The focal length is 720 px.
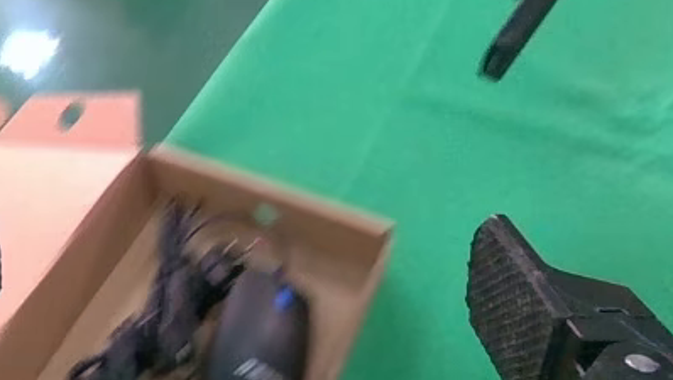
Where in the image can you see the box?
(350, 235)

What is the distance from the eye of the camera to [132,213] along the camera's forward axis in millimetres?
428

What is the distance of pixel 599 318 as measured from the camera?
0.425ft

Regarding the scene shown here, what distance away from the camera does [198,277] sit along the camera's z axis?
1.304ft

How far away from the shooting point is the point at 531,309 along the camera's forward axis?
0.451ft

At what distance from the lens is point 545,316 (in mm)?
131

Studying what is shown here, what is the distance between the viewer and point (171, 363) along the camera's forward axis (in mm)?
374

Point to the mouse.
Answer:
(257, 352)

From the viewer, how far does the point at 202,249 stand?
1.401 feet

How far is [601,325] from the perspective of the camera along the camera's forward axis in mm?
127
